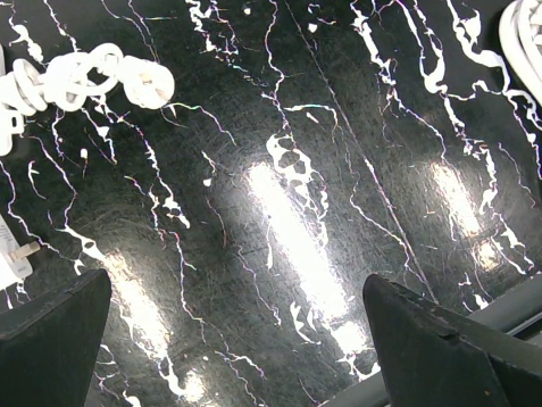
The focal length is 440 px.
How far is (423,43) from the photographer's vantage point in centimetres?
34.5

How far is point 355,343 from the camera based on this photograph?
1.137 ft

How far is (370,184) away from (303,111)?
75 millimetres

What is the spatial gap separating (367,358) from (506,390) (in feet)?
0.966

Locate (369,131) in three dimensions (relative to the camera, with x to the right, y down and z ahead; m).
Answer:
(0.074, -0.054, 0.342)

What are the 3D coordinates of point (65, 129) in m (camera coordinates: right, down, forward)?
(-0.146, -0.053, 0.307)

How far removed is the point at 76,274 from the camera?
0.312m

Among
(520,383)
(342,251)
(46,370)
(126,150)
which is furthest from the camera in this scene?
(342,251)

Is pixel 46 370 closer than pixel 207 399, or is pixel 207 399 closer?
pixel 46 370

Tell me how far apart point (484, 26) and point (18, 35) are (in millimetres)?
341

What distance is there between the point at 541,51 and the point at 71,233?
0.364 m

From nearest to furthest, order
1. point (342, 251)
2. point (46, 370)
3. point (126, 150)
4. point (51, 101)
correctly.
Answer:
point (46, 370) → point (51, 101) → point (126, 150) → point (342, 251)

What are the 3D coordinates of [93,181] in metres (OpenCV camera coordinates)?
(-0.127, -0.016, 0.311)

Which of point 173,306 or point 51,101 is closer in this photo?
point 51,101

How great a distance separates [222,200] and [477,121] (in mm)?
207

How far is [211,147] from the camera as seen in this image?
0.324 metres

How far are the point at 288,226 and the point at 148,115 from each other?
0.427 ft

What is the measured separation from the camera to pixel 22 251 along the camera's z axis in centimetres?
29.3

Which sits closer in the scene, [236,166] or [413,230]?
[236,166]

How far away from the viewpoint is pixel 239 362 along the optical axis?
0.333m

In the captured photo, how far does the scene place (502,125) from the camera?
358 millimetres

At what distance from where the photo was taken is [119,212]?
0.315 meters

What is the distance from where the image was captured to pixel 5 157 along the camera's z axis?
0.301 m
